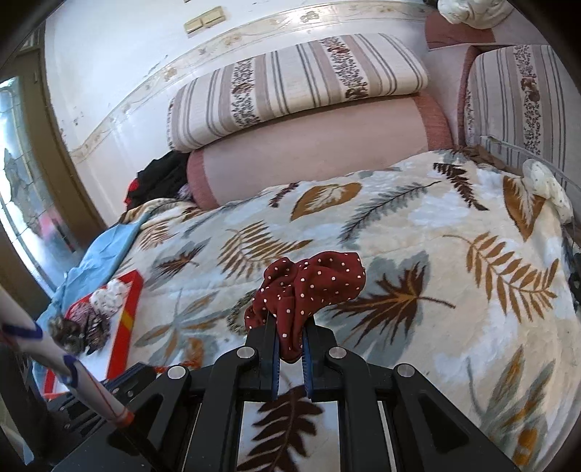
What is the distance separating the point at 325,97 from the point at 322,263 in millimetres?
471

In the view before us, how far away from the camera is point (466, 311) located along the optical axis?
161 mm

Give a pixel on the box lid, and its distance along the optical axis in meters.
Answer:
(125, 320), 0.277 meters

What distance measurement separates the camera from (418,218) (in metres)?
0.290

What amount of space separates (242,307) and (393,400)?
234 millimetres

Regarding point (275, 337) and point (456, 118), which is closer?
point (275, 337)

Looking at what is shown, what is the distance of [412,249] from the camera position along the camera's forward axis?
25.1 centimetres

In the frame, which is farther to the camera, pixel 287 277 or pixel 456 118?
pixel 456 118

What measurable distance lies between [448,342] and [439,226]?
0.572 ft

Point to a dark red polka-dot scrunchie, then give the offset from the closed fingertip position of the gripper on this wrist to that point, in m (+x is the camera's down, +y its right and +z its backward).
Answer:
(309, 286), offset (-0.019, 0.010, 0.019)

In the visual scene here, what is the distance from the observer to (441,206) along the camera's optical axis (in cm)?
28.9

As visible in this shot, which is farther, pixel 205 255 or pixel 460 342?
pixel 205 255

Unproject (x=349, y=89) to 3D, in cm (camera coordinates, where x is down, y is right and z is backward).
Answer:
(-37.0, 14.4, -39.8)

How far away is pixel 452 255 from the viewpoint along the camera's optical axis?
217 mm

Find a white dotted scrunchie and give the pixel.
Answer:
(548, 189)

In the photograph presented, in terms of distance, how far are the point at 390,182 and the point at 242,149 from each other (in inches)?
15.17

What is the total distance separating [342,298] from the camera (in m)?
0.117

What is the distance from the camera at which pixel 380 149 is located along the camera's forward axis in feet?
1.595

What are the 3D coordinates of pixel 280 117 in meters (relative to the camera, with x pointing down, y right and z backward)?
(-0.344, -0.016, -0.503)

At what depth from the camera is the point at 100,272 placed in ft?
1.616
